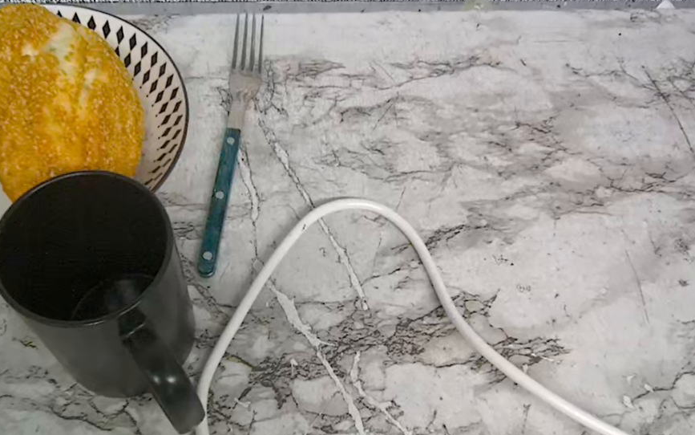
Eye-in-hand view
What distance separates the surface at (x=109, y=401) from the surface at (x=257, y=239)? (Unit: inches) Looks like 5.2 in.
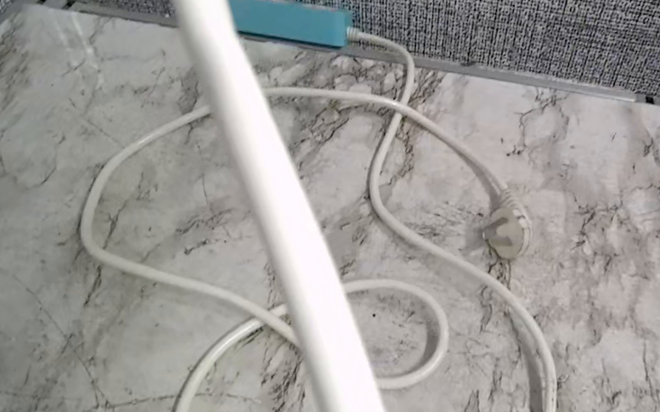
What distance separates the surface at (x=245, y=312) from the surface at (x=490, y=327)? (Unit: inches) Looks like 6.4 in.
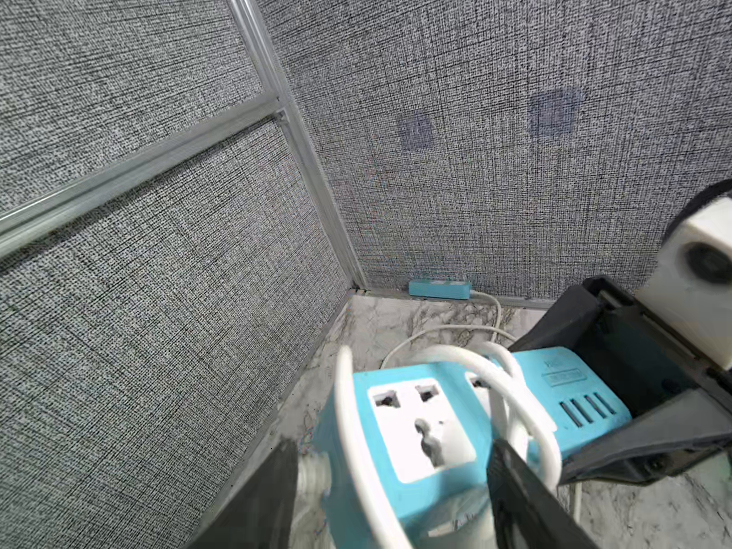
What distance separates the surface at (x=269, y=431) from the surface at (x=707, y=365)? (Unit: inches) Looks like 24.9 in.
